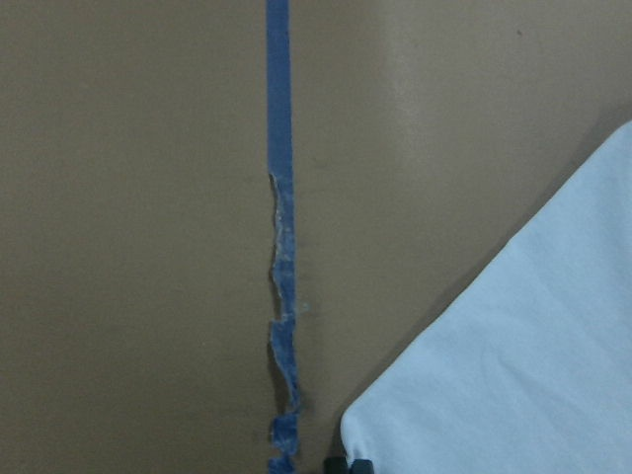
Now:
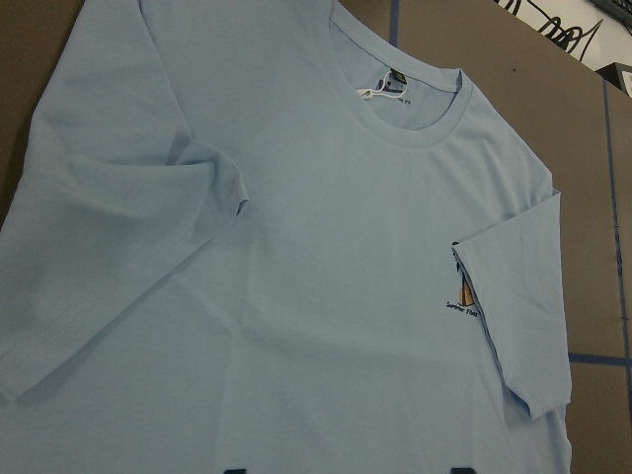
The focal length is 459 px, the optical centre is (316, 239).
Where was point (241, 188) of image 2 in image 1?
out of view
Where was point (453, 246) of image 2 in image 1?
out of view
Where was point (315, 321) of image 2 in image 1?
out of view
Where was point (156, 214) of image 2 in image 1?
out of view
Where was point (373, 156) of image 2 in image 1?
out of view
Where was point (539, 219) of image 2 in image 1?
out of view
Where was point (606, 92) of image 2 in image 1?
out of view
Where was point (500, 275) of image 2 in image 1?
out of view
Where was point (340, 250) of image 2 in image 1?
out of view
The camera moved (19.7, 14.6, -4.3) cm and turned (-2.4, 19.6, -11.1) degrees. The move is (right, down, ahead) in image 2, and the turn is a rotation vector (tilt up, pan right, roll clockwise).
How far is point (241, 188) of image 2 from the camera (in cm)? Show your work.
Same point in image 1: out of view, so can't triangulate
Depth ≈ 31.7 cm
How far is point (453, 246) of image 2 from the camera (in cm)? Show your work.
Same point in image 1: out of view, so can't triangulate
Depth ≈ 42.6 cm
